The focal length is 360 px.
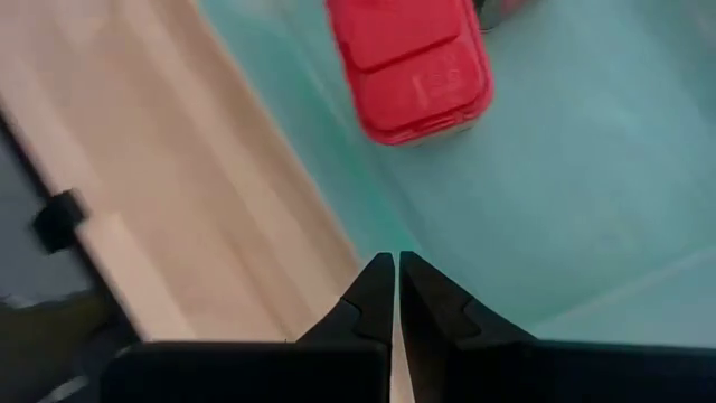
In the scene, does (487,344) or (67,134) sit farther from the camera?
(67,134)

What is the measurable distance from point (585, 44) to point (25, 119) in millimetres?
391

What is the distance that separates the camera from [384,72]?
4.80 inches

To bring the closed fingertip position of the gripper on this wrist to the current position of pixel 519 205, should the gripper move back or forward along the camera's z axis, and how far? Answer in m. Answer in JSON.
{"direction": "forward", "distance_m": 0.088}

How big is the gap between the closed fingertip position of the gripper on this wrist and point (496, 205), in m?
0.11

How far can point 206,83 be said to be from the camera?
0.24 metres

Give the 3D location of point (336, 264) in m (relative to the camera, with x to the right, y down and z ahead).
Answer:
(-0.015, 0.039, 0.230)

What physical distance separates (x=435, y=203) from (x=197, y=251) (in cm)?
16.9

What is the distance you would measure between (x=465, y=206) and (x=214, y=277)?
0.584ft

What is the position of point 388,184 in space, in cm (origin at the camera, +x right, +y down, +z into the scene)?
(1.7, -1.1, 21.4)

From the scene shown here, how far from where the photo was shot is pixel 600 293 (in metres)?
0.19

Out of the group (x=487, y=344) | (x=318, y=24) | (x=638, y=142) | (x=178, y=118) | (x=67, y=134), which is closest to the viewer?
(x=487, y=344)

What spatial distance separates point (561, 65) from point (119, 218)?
308 mm

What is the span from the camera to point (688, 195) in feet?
0.58

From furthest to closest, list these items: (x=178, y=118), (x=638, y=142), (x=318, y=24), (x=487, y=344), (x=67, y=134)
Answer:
(x=67, y=134) → (x=178, y=118) → (x=318, y=24) → (x=638, y=142) → (x=487, y=344)

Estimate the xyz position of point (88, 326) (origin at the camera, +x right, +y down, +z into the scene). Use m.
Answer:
(-0.212, 0.096, 0.279)

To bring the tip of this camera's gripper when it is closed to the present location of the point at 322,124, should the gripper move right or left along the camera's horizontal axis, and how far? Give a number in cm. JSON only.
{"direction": "left", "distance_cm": 3.3}

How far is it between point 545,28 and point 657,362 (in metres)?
0.19

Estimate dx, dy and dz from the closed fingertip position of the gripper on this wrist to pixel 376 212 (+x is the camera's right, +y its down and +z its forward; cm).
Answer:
(-0.1, -1.3, 10.9)

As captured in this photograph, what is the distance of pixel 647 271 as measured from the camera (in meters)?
0.18

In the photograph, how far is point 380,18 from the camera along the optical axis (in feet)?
0.39

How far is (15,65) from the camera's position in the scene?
0.913 feet

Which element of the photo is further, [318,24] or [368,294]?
[318,24]

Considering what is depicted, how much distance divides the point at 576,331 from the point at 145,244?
29.0cm

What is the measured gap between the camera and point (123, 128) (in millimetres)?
259

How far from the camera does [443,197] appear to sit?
0.21 meters

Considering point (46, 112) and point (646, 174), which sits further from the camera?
point (46, 112)
